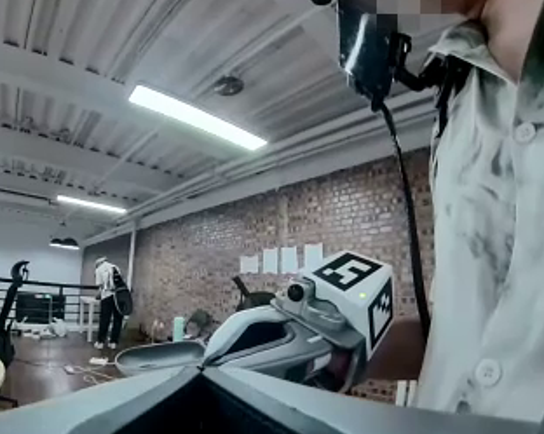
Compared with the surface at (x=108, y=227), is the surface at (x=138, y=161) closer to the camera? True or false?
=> True.
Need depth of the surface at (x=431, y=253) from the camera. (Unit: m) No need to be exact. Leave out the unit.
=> 2.2
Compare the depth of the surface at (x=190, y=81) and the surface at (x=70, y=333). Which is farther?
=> surface at (x=70, y=333)
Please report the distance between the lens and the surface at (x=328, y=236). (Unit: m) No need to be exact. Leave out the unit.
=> 2.8
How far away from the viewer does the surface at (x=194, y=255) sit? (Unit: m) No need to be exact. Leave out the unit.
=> 4.1
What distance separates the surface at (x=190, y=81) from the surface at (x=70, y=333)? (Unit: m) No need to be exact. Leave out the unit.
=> 5.0
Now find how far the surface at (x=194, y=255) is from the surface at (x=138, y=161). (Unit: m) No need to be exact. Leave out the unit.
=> 1.8
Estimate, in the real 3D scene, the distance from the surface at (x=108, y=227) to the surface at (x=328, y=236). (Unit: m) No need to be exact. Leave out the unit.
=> 5.1
